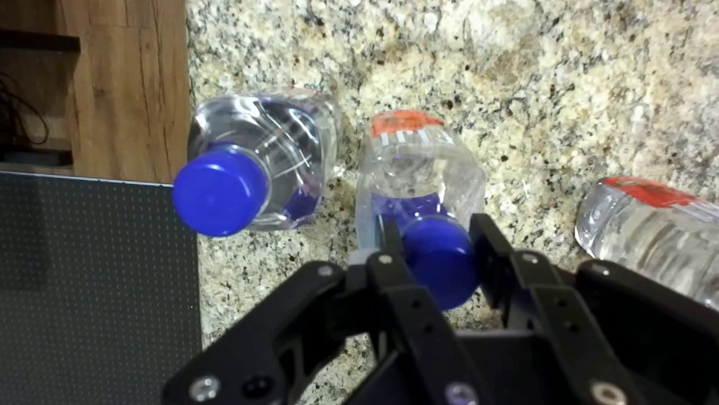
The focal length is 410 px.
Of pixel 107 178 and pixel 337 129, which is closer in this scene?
pixel 337 129

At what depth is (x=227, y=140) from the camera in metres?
0.17

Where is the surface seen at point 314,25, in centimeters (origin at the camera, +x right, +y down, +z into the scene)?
(-3.4, -12.7, 29.3)

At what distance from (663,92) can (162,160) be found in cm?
123.3

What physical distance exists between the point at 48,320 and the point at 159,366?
1.308ft

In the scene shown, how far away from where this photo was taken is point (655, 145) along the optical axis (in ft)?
1.01

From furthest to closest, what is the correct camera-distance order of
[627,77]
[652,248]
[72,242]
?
[72,242], [627,77], [652,248]

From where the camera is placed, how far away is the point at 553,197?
325mm

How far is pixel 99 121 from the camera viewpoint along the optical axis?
119.7 centimetres

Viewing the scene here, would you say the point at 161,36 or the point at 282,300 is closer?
the point at 282,300

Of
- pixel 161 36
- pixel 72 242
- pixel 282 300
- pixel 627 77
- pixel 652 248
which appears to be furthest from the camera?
pixel 72 242

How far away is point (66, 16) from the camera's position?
111.4cm

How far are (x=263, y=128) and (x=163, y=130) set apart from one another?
46.01 inches

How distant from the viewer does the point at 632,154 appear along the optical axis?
0.31 meters

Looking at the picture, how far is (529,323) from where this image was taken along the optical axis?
0.341 ft

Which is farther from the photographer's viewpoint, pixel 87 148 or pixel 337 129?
pixel 87 148

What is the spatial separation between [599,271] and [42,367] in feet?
6.19

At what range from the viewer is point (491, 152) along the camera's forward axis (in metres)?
0.32

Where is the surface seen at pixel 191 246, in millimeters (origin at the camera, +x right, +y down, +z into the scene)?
(-535, 134, 1296)

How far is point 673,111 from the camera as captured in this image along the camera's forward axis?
30.2 centimetres

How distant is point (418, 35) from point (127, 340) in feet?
4.98

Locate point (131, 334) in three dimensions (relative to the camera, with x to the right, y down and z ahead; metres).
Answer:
(-0.787, 0.446, 1.405)

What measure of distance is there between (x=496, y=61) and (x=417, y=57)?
5.7 cm
